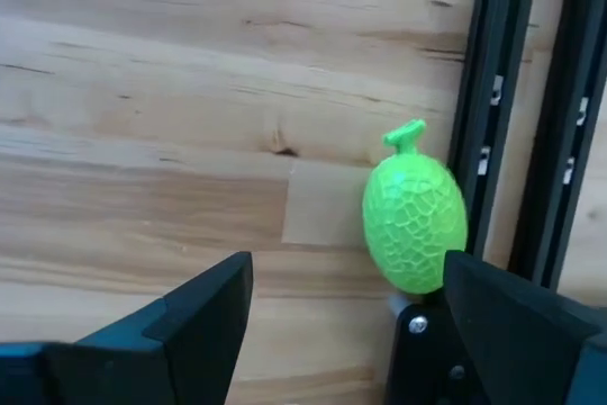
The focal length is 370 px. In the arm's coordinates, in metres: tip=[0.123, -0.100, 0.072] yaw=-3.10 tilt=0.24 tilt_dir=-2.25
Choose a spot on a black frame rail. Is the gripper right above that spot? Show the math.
Black frame rail: at (589, 23)
Going straight down, the gripper lands at: (307, 208)
Gap right in the image ≈ 0.150 m
Gap up in the image ≈ 0.100 m
Image right, in the arm's axes = (cos(yaw), sin(yaw)) = (cos(-3.10), sin(-3.10)) = (-0.999, -0.042)
Image up, in the arm's axes = (-sin(yaw), cos(yaw)) = (0.042, -0.999)
Move = gap right * image right + gap up * image up = 0.150 * (-0.999, -0.042) + 0.100 * (0.042, -0.999) = (-0.146, -0.106) m
Goal = tip + move = (0.123, -0.100) + (-0.146, -0.106) = (-0.023, -0.206) m
Distance to move = sqrt((-0.146)^2 + (-0.106)^2) = 0.180 m
Lined up (within 0.02 m)? 0.180 >= 0.02, so no
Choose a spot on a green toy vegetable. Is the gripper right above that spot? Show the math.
Green toy vegetable: at (415, 212)
Going straight down, the gripper lands at: (307, 208)
Gap right in the image ≈ 0.040 m
Gap up in the image ≈ 0.006 m
Image right, in the arm's axes = (cos(yaw), sin(yaw)) = (cos(-3.10), sin(-3.10)) = (-0.999, -0.042)
Image up, in the arm's axes = (-sin(yaw), cos(yaw)) = (0.042, -0.999)
Move = gap right * image right + gap up * image up = 0.040 * (-0.999, -0.042) + 0.006 * (0.042, -0.999) = (-0.040, -0.008) m
Goal = tip + move = (0.123, -0.100) + (-0.040, -0.008) = (0.083, -0.108) m
Distance to move = sqrt((-0.040)^2 + (-0.008)^2) = 0.041 m
Lined up (within 0.02 m)? 0.041 >= 0.02, so no
